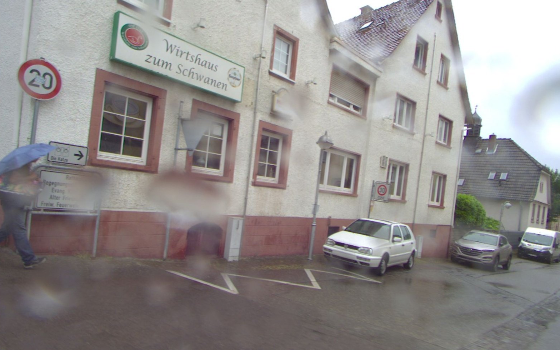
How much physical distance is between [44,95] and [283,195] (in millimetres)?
6091

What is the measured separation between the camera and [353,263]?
9396mm

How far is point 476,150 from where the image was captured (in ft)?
126

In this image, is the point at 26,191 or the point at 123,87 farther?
the point at 123,87

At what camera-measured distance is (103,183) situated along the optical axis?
6.06 m

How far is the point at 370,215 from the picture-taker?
13.4 meters

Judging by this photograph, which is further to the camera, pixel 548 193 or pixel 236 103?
pixel 548 193

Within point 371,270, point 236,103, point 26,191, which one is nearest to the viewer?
point 26,191

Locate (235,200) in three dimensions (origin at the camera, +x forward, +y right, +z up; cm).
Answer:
(854, -110, -60)

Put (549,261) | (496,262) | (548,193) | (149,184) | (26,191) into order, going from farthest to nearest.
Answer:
(548,193), (549,261), (496,262), (149,184), (26,191)

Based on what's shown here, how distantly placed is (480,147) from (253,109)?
36.8 meters

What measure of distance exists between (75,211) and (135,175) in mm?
1238

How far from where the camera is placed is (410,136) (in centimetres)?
1513

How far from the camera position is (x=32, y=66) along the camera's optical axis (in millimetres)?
5171

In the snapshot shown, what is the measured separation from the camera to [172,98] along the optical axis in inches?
280

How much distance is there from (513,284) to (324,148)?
29.5ft

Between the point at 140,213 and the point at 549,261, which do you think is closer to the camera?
the point at 140,213

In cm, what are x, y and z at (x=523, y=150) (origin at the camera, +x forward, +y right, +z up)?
(3534, 2353, 225)

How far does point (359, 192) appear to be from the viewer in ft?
43.0

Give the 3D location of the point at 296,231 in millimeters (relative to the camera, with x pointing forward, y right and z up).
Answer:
(10392, 478, -1601)

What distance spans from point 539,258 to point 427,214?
16357mm

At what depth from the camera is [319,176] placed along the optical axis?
11.0m

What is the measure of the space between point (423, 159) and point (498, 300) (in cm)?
797
